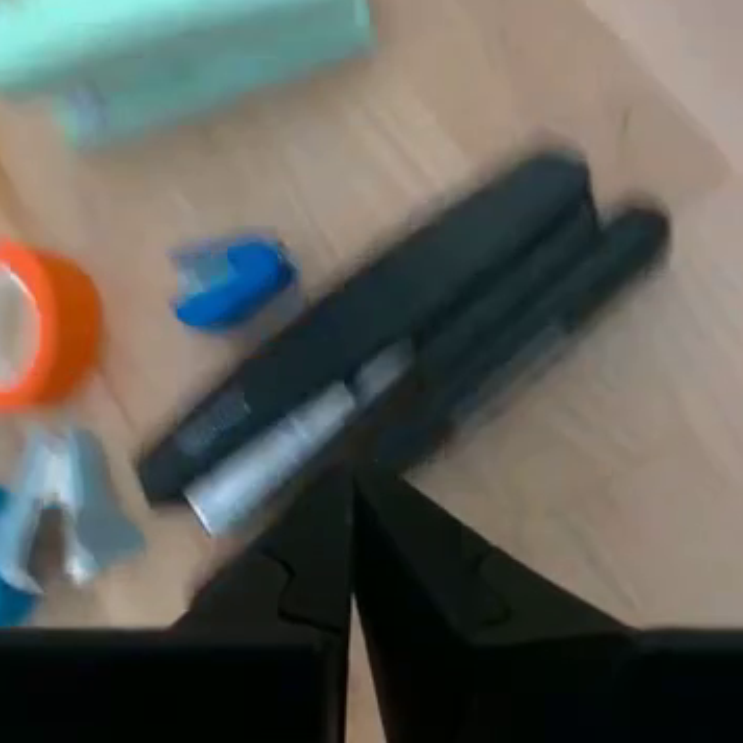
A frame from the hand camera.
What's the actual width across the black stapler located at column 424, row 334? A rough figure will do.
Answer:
Roughly 46 mm.
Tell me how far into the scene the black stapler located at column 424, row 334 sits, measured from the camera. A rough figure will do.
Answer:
Roughly 164 mm.
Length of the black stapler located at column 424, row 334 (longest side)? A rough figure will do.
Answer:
Roughly 131 mm.
